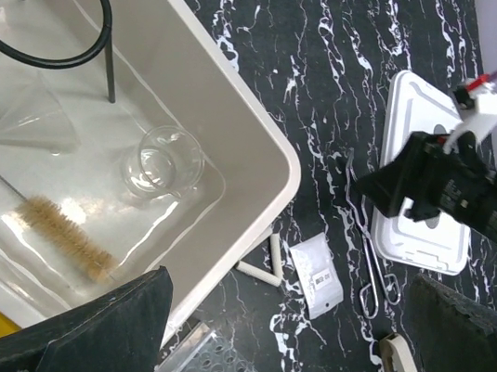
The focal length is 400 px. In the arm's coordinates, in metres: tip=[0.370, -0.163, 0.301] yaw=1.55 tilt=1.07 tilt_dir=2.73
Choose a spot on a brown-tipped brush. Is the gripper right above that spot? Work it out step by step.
Brown-tipped brush: at (38, 211)
Spot straight below the gripper: (119, 261)
Offset right in the picture ≈ -0.067 m
Offset up in the picture ≈ 0.044 m
Picture right, in the arm's axes = (cos(yaw), sin(yaw)) = (cos(1.55), sin(1.55)) = (0.021, 1.000)
Picture up, in the arm's axes = (-sin(yaw), cos(yaw)) = (-1.000, 0.021)
Move = offset right × picture right + offset up × picture up = -0.067 × (0.021, 1.000) + 0.044 × (-1.000, 0.021) = (-0.045, -0.066) m
Target = tip + move = (0.370, -0.163) + (-0.045, -0.066) = (0.325, -0.229) m
Length of the move = √((-0.045)² + (-0.066)²) = 0.080 m
Lined up (within 0.02 m)? 0.080 ≥ 0.02, so no
